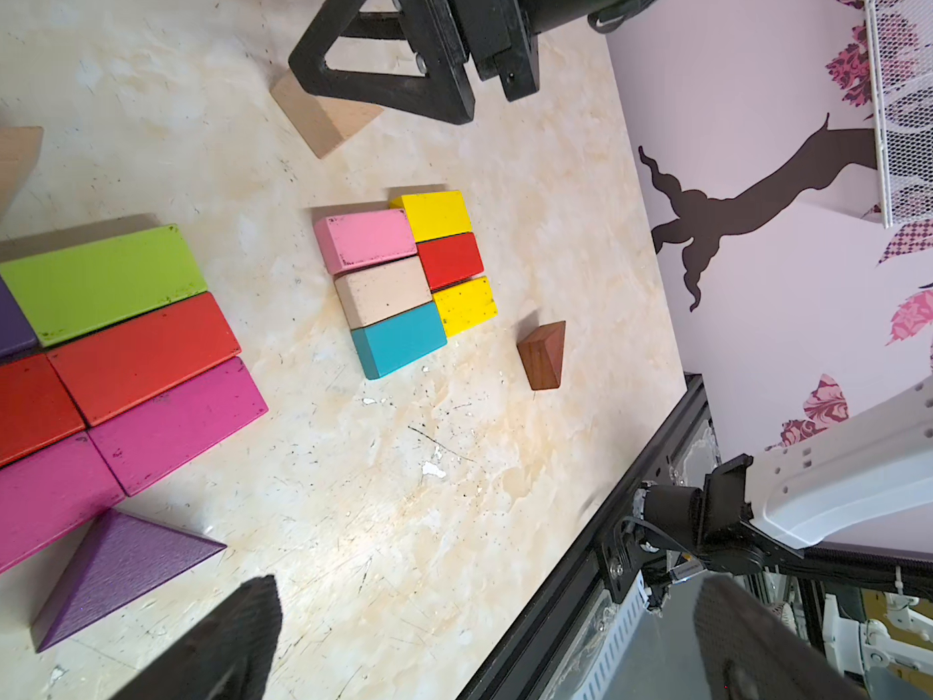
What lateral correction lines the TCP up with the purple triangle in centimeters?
left 12.4 cm

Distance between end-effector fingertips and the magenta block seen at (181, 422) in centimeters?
approximately 15.7 cm

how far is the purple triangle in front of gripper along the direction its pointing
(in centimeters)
approximately 4.9 cm

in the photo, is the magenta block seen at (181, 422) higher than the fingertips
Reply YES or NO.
YES

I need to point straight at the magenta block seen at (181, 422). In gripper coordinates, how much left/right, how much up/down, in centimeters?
left 12.6 cm / down 2.1 cm

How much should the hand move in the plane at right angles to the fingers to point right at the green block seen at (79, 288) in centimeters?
left 15.1 cm / up 3.2 cm

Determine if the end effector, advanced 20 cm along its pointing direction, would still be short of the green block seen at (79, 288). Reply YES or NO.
NO

